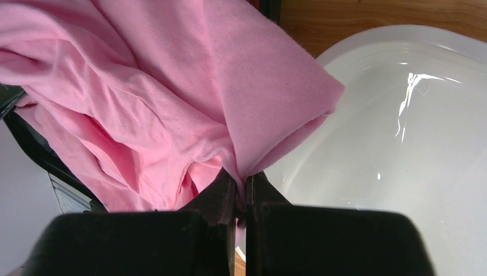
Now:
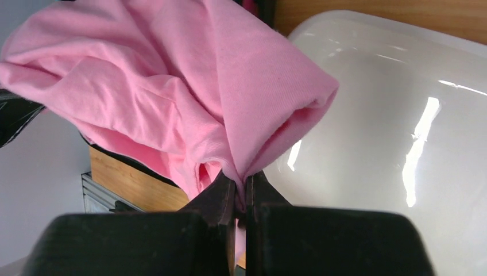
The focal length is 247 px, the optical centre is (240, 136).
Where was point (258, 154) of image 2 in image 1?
moved
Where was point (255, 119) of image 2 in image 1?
moved
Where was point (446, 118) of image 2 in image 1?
out of view
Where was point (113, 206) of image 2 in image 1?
[89, 206]
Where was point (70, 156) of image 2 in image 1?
hidden
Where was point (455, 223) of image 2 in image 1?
out of view
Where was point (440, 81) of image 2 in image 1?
out of view
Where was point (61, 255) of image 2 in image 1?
on the gripper
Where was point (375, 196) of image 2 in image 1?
hidden
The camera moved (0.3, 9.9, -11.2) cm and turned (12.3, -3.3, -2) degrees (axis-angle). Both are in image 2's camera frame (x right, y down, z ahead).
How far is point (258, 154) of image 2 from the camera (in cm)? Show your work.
Same point in image 1: it moved, so can't triangulate
Estimated depth ≈ 11.4 cm
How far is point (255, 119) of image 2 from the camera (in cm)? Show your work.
Same point in image 1: it moved, so can't triangulate
Estimated depth ≈ 11.6 cm
